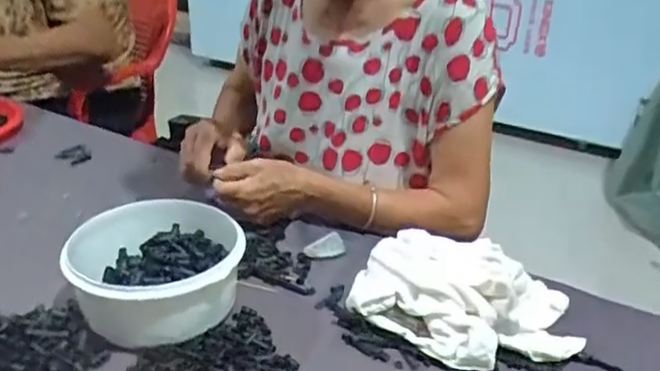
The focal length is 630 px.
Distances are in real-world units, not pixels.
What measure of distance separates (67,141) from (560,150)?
187.3 centimetres

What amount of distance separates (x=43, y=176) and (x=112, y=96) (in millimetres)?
523

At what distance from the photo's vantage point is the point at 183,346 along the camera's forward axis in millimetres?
564

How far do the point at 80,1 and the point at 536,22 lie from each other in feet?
4.782

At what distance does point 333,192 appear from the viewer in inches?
29.14

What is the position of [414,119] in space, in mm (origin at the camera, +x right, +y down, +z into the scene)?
(102, -78, 754)

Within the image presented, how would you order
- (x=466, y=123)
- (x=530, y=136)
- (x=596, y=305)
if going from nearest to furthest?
(x=596, y=305) → (x=466, y=123) → (x=530, y=136)

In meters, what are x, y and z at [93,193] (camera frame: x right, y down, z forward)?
(-0.300, 0.010, 0.800)

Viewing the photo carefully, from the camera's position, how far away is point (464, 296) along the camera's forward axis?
0.583 metres

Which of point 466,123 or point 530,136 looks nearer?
point 466,123

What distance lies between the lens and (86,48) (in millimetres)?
1267

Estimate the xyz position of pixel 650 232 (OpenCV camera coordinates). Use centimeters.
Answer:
(89.4, 13.2, 175.7)

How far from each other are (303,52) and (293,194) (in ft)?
0.642

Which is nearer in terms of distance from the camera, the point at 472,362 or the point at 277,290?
the point at 472,362

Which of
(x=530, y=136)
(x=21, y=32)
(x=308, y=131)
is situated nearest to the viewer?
(x=308, y=131)

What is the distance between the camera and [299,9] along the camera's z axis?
2.645 ft

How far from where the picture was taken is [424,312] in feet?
1.902

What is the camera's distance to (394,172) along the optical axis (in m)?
0.790

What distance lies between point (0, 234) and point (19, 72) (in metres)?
0.674

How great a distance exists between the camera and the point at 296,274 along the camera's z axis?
0.689 m

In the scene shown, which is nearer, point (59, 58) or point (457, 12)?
point (457, 12)

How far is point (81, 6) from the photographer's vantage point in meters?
1.194

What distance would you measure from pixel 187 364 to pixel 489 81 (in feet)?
1.446
